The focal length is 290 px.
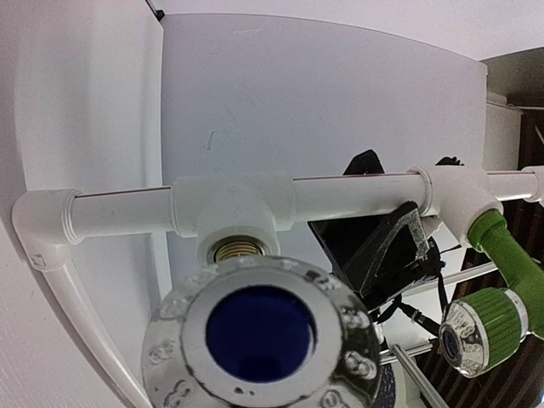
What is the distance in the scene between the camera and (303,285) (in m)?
0.082

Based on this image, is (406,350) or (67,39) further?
(406,350)

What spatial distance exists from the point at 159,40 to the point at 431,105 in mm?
719

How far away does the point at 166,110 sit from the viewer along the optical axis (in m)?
0.602

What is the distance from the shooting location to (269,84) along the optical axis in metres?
0.628

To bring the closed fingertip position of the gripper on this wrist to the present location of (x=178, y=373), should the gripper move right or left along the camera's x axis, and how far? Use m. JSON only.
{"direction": "left", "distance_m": 0.025}

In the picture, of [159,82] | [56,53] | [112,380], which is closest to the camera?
[56,53]

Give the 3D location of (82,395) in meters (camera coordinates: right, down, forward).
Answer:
(-0.163, 0.176, 0.181)

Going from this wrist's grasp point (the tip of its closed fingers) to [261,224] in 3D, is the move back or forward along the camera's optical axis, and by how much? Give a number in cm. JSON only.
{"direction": "forward", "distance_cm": 4.0}

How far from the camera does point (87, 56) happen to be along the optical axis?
224 millimetres

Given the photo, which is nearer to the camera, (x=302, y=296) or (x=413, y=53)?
(x=302, y=296)

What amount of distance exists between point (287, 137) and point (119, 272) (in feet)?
1.560

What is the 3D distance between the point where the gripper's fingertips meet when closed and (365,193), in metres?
0.103

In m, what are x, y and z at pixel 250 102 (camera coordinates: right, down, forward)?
(-0.033, -0.218, 0.632)

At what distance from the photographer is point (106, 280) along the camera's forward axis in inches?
11.30

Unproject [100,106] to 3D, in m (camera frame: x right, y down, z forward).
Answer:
(-0.180, -0.101, 0.272)

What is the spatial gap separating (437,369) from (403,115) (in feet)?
9.135

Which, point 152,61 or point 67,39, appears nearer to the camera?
point 67,39

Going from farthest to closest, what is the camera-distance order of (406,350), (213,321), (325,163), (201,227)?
1. (406,350)
2. (325,163)
3. (201,227)
4. (213,321)

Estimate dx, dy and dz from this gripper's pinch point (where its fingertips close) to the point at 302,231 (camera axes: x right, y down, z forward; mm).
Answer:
(94, 31, 630)

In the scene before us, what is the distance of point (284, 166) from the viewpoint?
68.2 centimetres

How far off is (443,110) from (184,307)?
88.5cm

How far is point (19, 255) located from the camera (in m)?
0.139

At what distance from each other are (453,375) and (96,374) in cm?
296.0

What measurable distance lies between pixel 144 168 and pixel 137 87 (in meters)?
0.140

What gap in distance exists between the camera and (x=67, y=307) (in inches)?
6.66

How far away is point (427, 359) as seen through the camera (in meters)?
2.383
